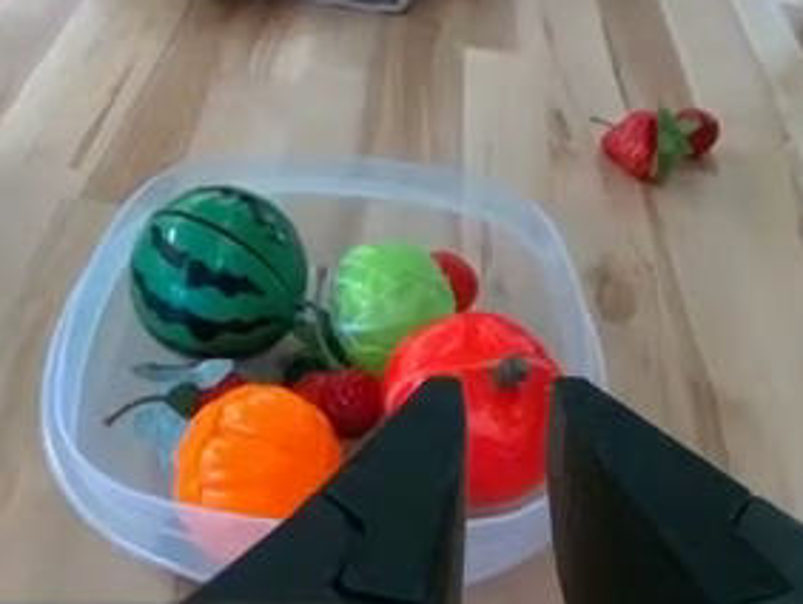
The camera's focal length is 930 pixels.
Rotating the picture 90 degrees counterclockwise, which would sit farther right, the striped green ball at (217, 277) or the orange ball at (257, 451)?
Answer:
the orange ball
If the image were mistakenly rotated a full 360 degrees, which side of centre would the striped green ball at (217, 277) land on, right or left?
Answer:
left
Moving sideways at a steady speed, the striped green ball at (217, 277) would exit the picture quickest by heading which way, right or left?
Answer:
left
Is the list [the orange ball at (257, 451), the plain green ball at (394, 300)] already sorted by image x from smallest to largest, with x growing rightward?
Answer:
yes
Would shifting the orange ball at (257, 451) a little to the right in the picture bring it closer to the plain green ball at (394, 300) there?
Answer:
yes
